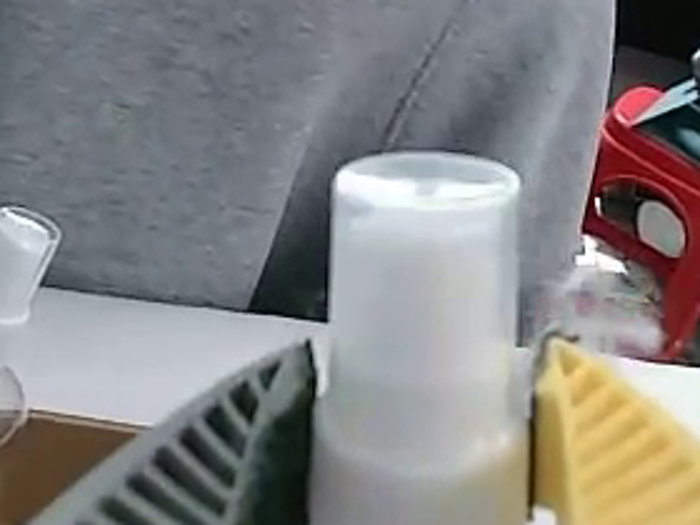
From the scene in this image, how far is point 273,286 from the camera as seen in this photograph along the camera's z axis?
608 millimetres

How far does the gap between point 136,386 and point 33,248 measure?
0.620 ft

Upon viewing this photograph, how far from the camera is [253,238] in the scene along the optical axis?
0.572m

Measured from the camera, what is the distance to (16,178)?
0.533m

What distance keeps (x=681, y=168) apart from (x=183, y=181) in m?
1.107

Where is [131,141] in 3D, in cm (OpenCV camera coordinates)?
(-10.1, -5.6, 52.8)

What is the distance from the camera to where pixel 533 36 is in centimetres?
56.4

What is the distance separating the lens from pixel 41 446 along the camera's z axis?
16.01 inches

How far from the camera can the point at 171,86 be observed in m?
0.516

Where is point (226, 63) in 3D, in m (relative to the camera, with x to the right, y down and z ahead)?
(-0.057, -0.091, 0.516)

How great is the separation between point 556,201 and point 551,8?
0.378 ft

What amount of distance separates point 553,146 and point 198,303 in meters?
0.205

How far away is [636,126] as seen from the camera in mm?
1536

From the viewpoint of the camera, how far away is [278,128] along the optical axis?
547 millimetres

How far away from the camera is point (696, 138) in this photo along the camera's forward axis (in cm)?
152.4

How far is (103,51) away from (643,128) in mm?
1157

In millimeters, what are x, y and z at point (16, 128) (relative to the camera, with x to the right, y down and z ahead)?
(-152, -61, 523)
